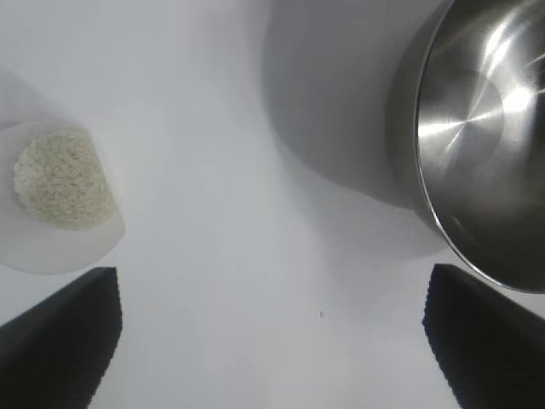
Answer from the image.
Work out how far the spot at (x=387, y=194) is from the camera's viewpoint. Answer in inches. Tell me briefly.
About 13.8 in from the camera.
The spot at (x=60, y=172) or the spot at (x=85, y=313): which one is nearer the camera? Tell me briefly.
Going with the spot at (x=85, y=313).
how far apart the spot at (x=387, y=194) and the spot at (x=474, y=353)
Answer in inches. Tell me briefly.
Roughly 10.1 in.
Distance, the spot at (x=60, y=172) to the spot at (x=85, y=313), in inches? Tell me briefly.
Best guess: 7.3 in.
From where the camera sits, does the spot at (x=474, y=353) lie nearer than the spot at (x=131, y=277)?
yes
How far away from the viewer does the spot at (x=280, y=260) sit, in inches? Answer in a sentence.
That's 13.0 in.
